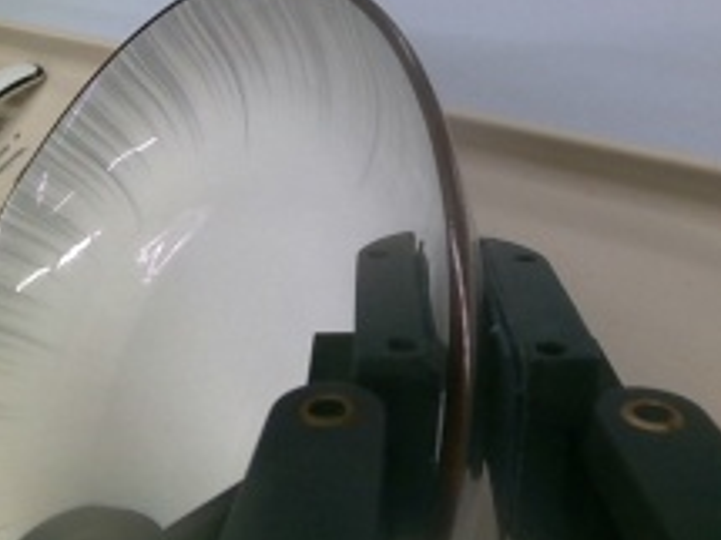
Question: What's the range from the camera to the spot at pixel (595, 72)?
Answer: 0.192m

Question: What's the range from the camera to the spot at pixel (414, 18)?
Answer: 0.227m

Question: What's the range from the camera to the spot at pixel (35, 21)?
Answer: 0.309m

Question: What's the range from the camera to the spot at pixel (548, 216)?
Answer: 0.174m

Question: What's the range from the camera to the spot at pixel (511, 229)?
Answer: 0.176m

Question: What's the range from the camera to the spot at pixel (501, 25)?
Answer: 0.211m

